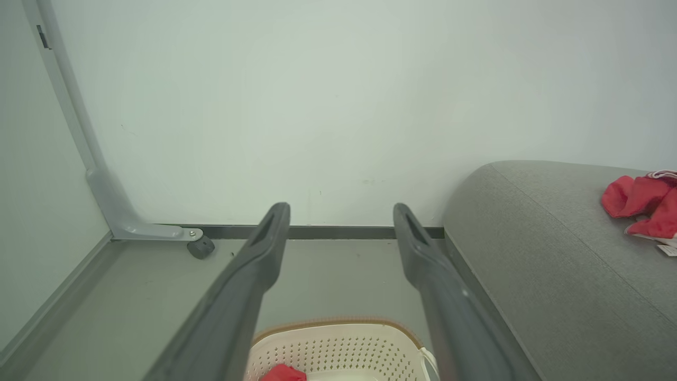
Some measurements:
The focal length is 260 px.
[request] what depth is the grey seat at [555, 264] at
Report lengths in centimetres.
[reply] The depth is 43.3 centimetres.
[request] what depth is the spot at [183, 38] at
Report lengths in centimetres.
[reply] The depth is 47.0 centimetres.
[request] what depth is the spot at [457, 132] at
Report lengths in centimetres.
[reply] The depth is 65.0 centimetres.
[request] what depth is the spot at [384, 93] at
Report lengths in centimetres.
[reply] The depth is 57.4 centimetres.
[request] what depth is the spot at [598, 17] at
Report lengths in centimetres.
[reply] The depth is 52.5 centimetres.
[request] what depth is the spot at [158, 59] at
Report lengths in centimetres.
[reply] The depth is 48.2 centimetres.
